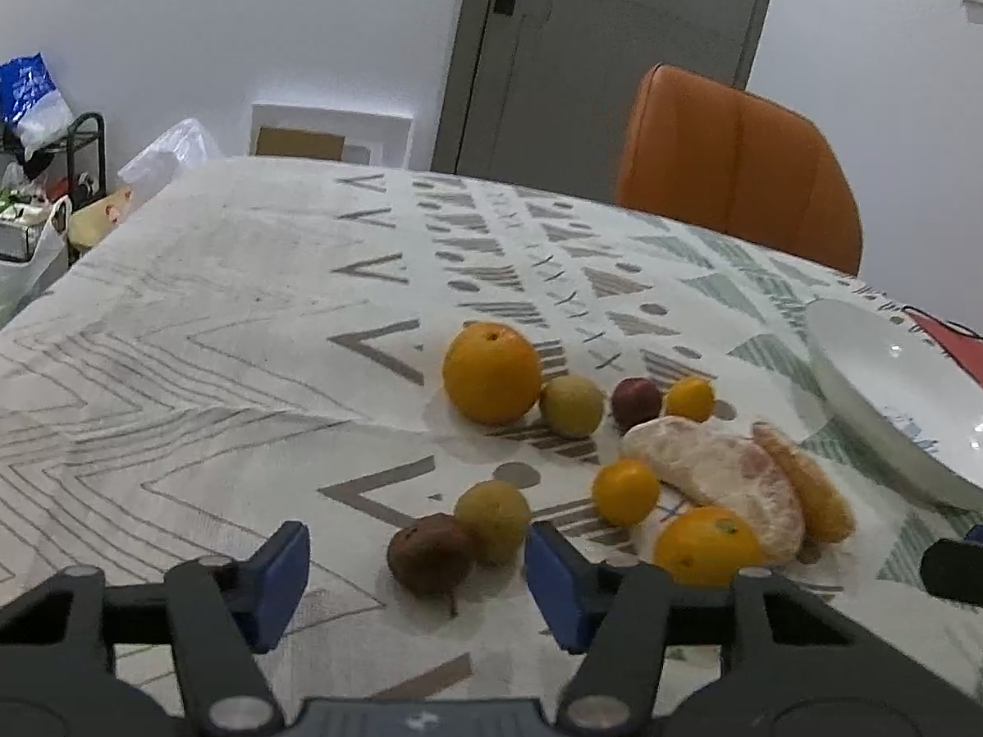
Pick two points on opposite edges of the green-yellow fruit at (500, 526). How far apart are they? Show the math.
Physical size ≈ 2.6 cm
Edge pixels: (477, 484), (515, 554)
Size in the image = sqrt((515 - 477)^2 + (554 - 484)^2) = 80 px
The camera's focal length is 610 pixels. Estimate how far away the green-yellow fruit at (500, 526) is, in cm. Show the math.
Distance from the camera = focal length * physical size / size in the image = 610 * 2.6 / 80 = 19.8 cm
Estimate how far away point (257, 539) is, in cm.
18.2
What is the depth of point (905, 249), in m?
0.947
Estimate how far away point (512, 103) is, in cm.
158.1
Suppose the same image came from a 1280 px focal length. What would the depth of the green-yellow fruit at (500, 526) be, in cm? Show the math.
Distance from the camera = focal length * physical size / size in the image = 1280 * 2.6 / 80 = 41.6 cm
